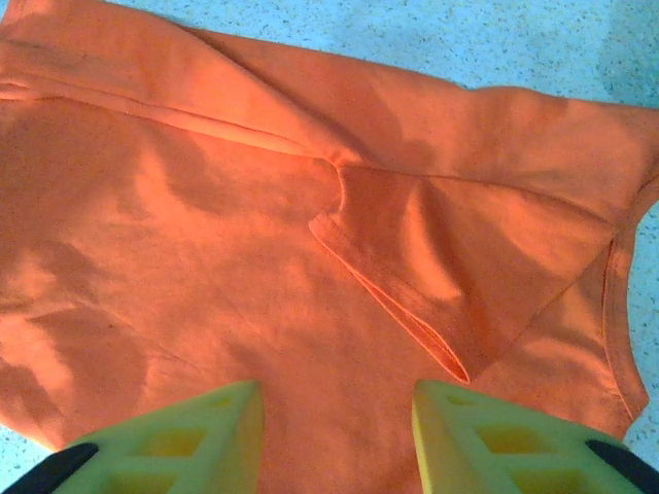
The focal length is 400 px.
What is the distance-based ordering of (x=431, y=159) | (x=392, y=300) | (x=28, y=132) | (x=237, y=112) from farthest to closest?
(x=28, y=132) → (x=237, y=112) → (x=431, y=159) → (x=392, y=300)

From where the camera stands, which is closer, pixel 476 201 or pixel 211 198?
pixel 476 201

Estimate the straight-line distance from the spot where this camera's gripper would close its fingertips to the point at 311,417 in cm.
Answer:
17.3

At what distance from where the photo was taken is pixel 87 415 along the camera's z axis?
270 millimetres

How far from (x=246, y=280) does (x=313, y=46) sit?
0.208m

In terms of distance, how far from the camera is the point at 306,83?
32.9cm

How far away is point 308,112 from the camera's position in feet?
0.992

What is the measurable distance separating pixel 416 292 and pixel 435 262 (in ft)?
0.078

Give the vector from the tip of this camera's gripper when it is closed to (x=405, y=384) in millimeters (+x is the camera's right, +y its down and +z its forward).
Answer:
(45, 48, 157)

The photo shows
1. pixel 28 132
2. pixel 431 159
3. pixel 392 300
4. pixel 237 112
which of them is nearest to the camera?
pixel 392 300

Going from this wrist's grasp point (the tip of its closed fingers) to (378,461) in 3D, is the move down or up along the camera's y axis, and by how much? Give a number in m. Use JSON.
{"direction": "down", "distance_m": 0.091}

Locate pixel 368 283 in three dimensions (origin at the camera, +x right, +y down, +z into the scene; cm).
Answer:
(2.5, 2.2, 27.0)

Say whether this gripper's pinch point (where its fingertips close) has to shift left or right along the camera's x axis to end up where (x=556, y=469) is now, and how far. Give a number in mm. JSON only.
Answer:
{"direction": "right", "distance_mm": 31}

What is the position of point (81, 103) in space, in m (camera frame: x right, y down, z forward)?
(-0.224, -0.133, 0.358)

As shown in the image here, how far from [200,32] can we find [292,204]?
198 millimetres

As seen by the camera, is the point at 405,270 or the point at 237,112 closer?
the point at 405,270

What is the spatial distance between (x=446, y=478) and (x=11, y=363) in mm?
337

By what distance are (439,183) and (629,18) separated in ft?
0.672

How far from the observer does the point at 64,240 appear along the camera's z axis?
315 millimetres

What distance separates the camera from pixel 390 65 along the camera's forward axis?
0.325 m

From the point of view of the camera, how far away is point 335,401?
0.828ft

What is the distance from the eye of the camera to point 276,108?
0.304m

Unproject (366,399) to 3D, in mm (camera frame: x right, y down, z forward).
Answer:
(22, 93, 250)

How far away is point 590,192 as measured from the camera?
0.888 ft

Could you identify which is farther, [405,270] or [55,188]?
[55,188]

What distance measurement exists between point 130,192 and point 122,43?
14.6 centimetres

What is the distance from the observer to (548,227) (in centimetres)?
26.0
